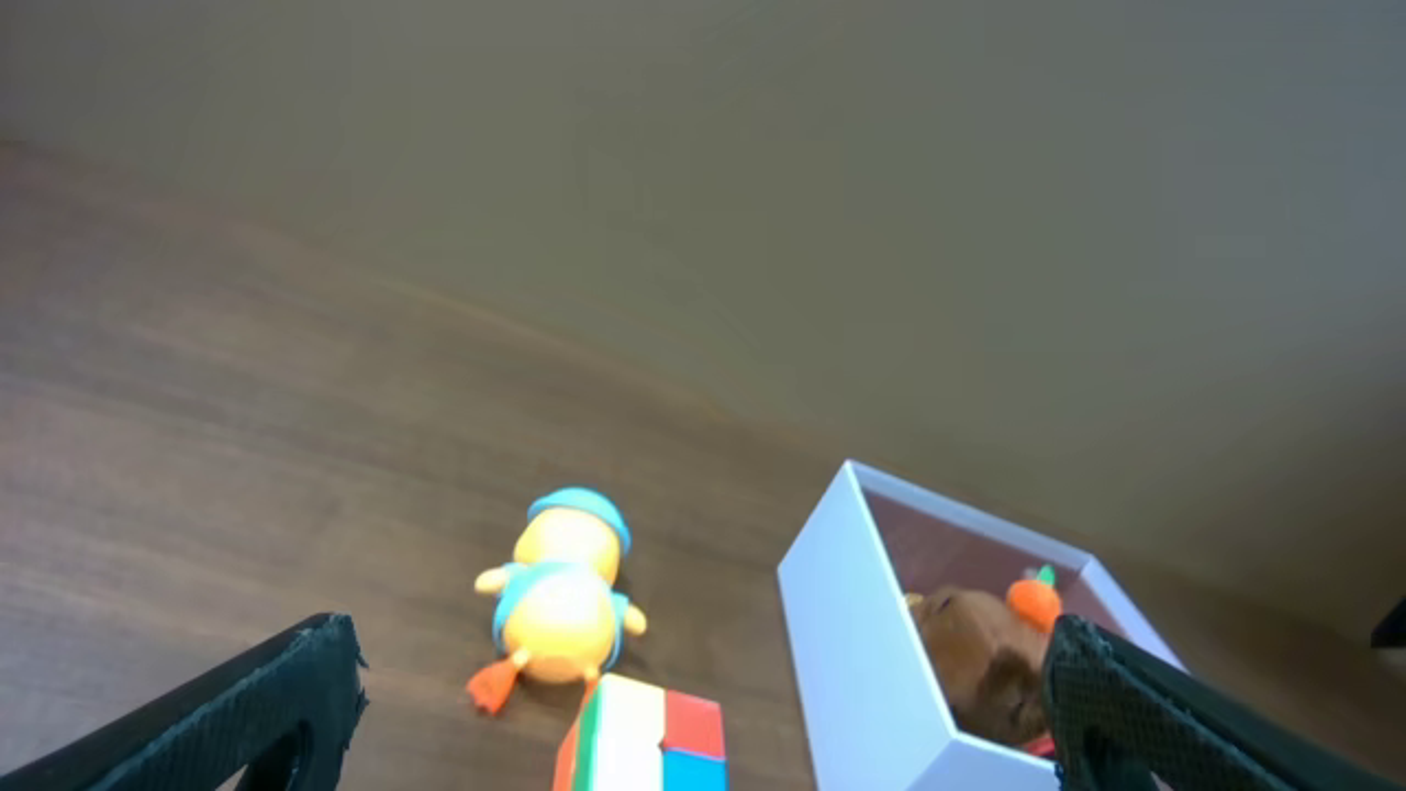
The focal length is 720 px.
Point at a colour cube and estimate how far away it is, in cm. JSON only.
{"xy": [642, 745], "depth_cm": 24.8}
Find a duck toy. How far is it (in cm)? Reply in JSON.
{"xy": [563, 618], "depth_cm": 29.8}
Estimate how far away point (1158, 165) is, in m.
0.579
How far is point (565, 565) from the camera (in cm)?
31.5
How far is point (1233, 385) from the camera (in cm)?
68.0
